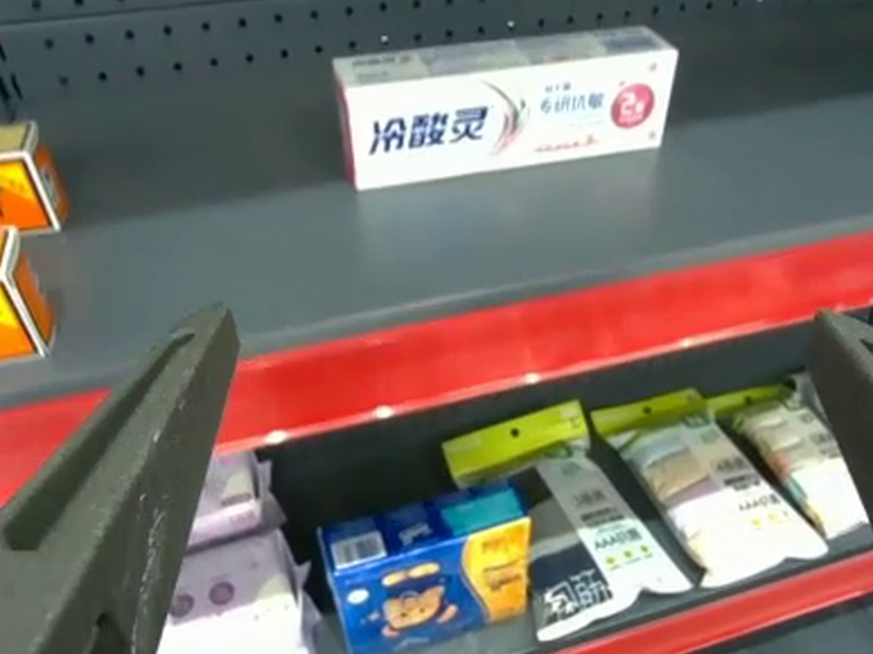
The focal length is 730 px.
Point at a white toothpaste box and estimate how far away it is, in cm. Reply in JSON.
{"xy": [459, 111], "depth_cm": 40.0}
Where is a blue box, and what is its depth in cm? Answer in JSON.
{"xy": [429, 558], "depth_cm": 56.7}
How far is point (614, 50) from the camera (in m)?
0.411
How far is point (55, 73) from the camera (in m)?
0.505
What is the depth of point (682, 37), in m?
0.593
